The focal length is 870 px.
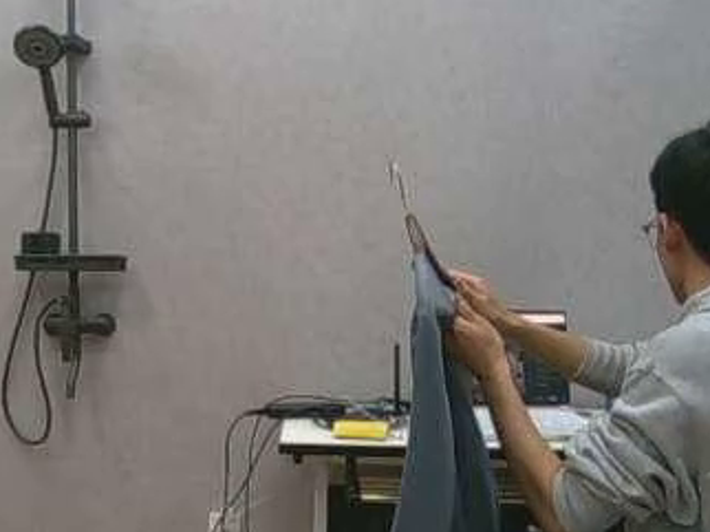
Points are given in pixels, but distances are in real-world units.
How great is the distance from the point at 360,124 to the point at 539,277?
0.597 metres

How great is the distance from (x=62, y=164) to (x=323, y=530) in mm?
1164

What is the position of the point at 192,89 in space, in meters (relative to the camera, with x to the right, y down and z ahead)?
(-0.422, -0.455, 2.262)

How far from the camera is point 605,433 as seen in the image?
3.869ft

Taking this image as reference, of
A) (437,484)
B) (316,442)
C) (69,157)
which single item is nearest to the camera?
(437,484)

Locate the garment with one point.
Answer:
(437,480)

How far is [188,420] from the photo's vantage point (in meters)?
2.260

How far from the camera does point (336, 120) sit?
7.479 ft

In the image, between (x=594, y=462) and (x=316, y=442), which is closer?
(x=594, y=462)

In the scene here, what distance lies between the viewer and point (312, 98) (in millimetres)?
2277

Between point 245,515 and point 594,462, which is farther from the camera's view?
point 245,515

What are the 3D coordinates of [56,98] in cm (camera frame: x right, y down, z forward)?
(-78.2, -44.3, 223.5)

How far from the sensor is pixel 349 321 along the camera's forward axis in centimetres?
228.2

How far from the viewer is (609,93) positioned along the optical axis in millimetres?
2312

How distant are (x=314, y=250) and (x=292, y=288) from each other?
4.42 inches

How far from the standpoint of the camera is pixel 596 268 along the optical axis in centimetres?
231.2

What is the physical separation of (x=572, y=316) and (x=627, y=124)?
49.0 cm

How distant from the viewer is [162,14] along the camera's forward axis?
225.9 cm
